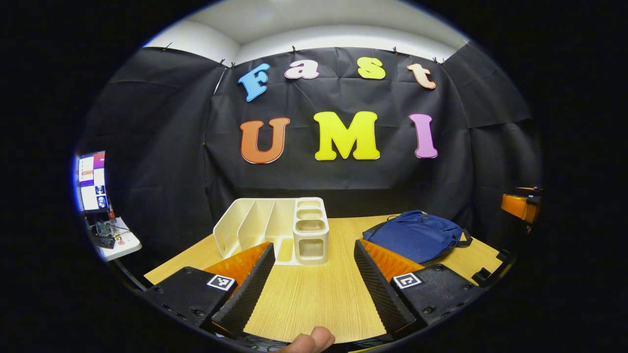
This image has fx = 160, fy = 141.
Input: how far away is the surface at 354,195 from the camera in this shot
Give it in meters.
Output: 0.790 meters
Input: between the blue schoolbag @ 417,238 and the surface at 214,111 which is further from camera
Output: the surface at 214,111
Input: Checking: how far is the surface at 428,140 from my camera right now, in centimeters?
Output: 65.8 centimeters
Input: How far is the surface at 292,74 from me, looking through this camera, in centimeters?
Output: 77.2 centimeters
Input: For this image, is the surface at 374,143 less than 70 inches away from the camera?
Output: yes
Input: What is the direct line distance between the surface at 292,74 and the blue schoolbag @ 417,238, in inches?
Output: 45.3 inches
